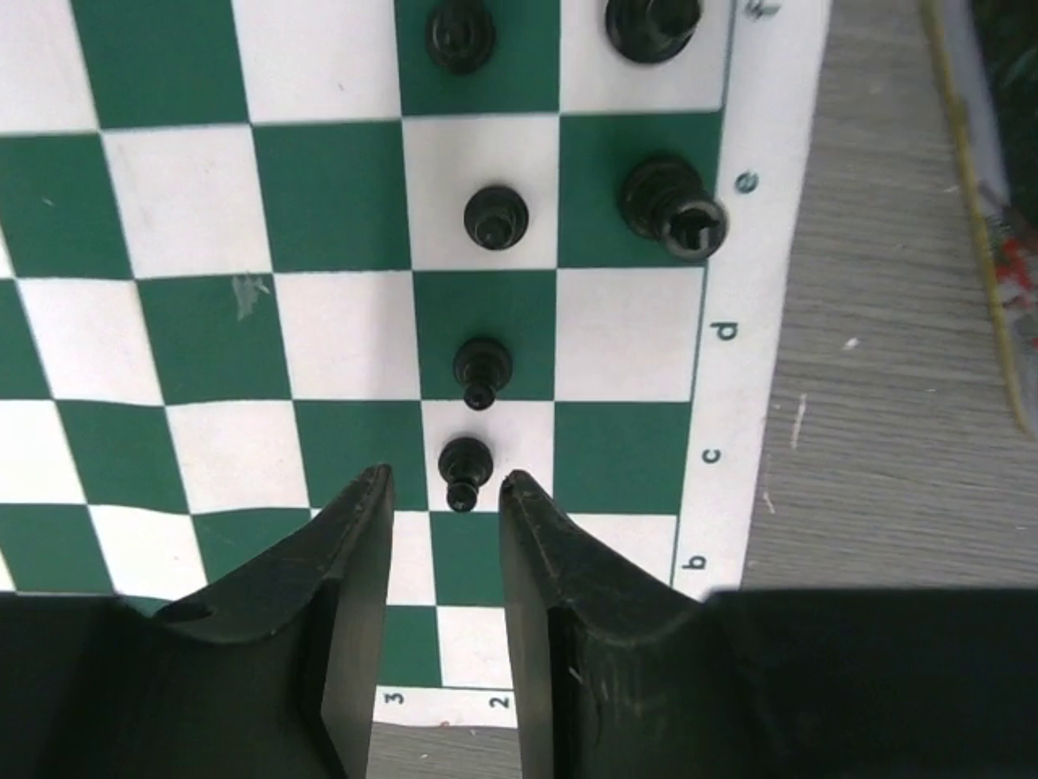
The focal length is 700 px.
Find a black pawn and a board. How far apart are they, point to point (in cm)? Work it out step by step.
Black pawn: pixel (466, 458), depth ≈ 19.8 cm
Board: pixel (174, 279), depth ≈ 18.7 cm
Difference in the image plane ≈ 9.2 cm
Depth difference = 19.8 − 18.7 = 1.1 cm
Total distance = √(difference in the image plane² + depth difference²) = √(9.2² + 1.1²) = 9.3 cm
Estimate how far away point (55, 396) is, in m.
0.207
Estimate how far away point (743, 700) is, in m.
0.033
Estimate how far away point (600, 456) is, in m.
0.200
